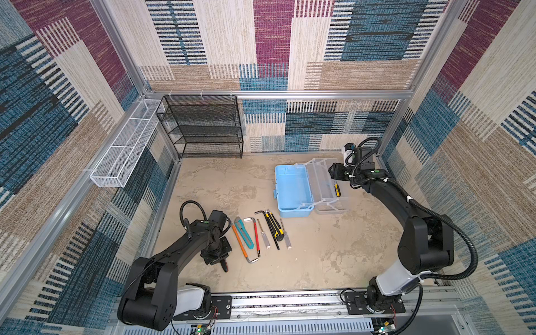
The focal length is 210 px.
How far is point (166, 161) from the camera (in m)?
1.170
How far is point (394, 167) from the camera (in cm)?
113.9
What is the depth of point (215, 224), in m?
0.659
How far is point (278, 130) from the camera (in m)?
1.161
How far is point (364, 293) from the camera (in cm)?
76.7
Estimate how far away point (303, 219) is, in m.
0.957
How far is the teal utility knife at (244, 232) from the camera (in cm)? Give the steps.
Physical size ≈ 15.3 cm
Endpoints: (235, 218), (253, 246)
Apparent size = √((253 − 235)² + (246 − 218)²) = 33 px
Depth = focal length × physical size / apparent size = 210 × 15.3 / 33 = 97.4 cm
